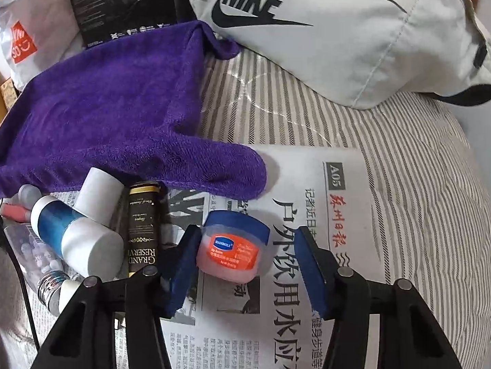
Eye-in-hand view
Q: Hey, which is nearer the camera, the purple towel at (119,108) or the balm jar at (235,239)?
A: balm jar
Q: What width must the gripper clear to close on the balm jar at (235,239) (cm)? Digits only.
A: 3.2
